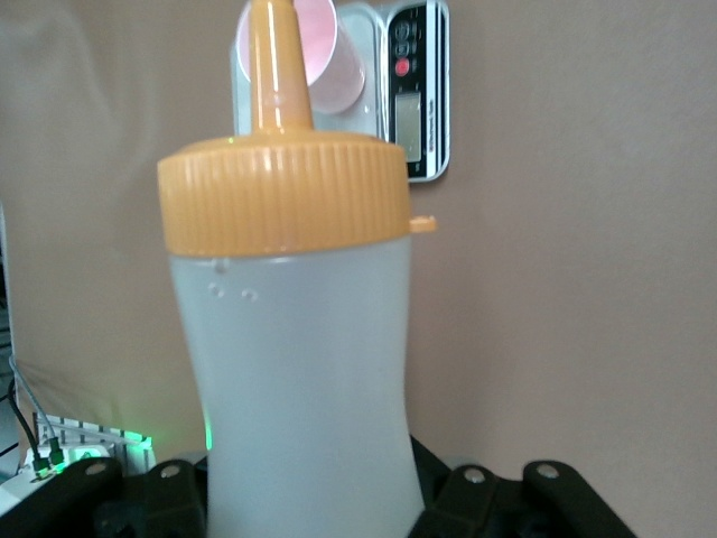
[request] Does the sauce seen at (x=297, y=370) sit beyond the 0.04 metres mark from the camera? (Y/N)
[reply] Y
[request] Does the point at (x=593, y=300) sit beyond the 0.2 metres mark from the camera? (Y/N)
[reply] Y
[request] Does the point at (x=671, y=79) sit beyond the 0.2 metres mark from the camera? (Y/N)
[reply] Y
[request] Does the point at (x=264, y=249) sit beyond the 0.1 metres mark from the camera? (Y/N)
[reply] N
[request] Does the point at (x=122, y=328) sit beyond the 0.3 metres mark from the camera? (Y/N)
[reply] Y
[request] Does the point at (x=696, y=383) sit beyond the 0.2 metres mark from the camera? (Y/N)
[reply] Y
